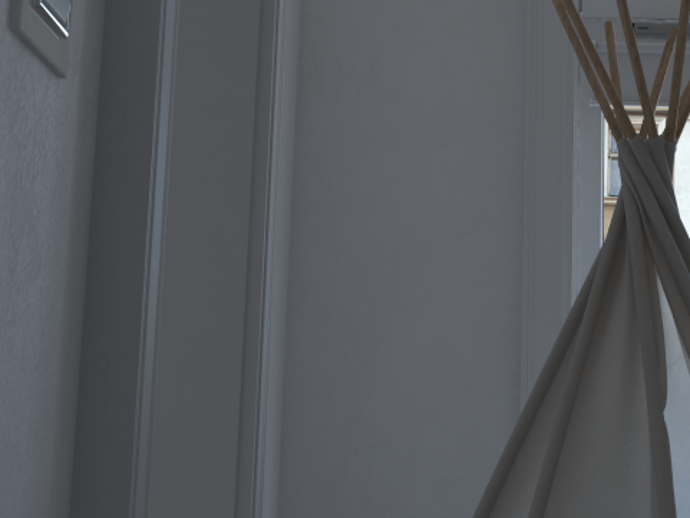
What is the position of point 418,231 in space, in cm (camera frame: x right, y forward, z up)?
(16, 278, 6)

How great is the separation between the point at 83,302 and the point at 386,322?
168 centimetres

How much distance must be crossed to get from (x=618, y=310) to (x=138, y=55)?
113cm

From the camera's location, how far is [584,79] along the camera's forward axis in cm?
293

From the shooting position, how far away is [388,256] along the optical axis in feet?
9.13

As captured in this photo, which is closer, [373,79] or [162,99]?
[162,99]

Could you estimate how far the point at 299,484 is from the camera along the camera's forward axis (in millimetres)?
2724

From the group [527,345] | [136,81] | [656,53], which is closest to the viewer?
[136,81]

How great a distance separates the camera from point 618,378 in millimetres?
1994

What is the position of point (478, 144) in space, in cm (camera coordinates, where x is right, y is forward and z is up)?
(30, 280, 25)

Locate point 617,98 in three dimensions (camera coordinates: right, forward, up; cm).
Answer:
(45, 209, 27)

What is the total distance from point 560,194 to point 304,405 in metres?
0.72

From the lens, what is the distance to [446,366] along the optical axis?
8.99ft

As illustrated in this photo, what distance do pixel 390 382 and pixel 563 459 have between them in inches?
32.8

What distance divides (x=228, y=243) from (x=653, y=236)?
687mm

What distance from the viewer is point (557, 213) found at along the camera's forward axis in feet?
8.98

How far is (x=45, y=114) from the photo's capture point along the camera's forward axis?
0.98 m

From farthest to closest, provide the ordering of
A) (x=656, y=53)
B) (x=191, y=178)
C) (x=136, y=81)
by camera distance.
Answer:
(x=656, y=53), (x=191, y=178), (x=136, y=81)

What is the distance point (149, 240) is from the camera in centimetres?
114

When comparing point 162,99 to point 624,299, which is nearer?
point 162,99

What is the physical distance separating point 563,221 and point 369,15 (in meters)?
0.64

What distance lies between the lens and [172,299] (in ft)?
6.44

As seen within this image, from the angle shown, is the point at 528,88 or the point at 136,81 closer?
the point at 136,81
